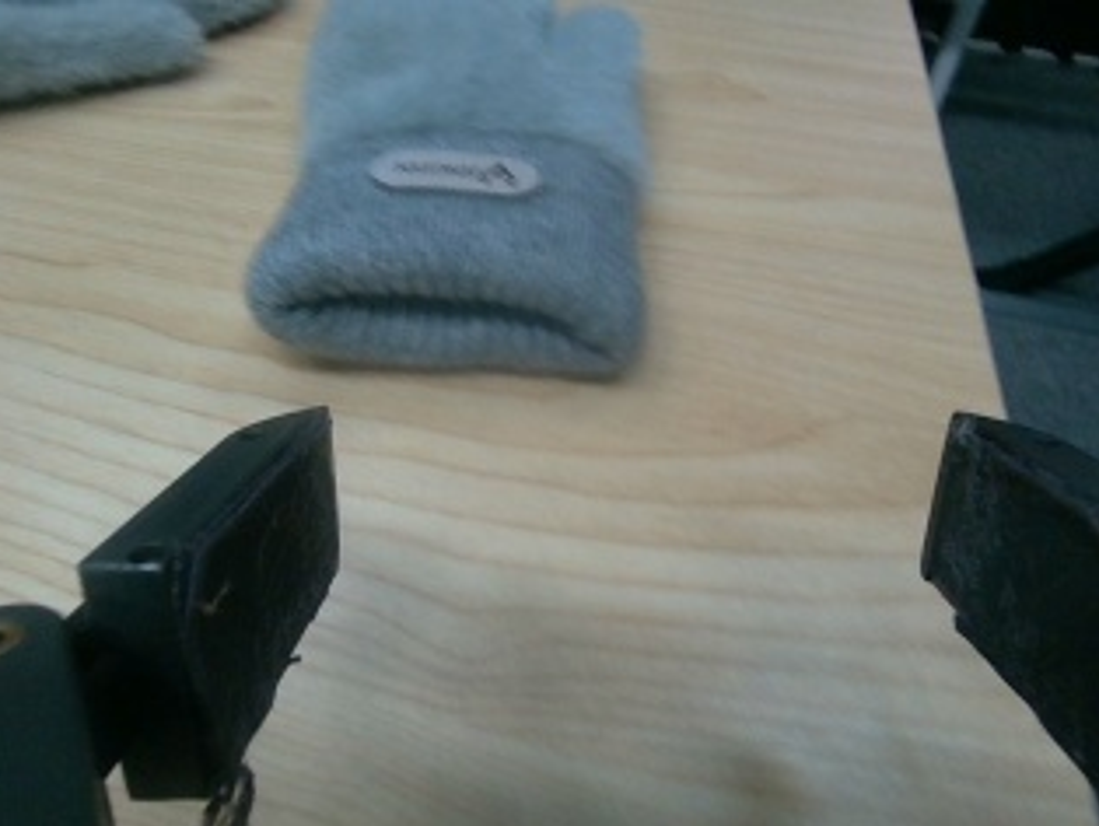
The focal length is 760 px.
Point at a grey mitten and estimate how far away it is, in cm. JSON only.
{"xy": [449, 250], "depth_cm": 15.4}
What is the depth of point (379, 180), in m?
0.167
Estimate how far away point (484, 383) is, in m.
0.172
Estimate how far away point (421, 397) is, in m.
0.169
